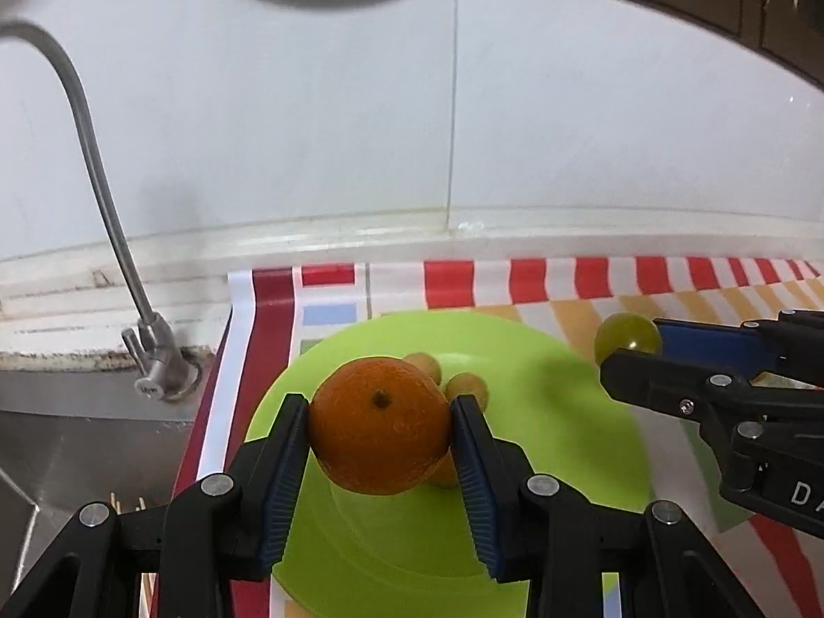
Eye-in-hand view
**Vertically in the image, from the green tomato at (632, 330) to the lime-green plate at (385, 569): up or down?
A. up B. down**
B.

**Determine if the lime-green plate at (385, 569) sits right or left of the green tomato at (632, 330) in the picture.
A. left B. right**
A.

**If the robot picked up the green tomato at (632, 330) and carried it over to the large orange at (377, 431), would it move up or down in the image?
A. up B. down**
B.

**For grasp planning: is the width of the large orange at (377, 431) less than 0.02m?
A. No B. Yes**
A.

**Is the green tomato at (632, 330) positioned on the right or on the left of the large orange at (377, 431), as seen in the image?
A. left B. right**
B.

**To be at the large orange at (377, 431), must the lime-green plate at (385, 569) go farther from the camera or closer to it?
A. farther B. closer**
B.

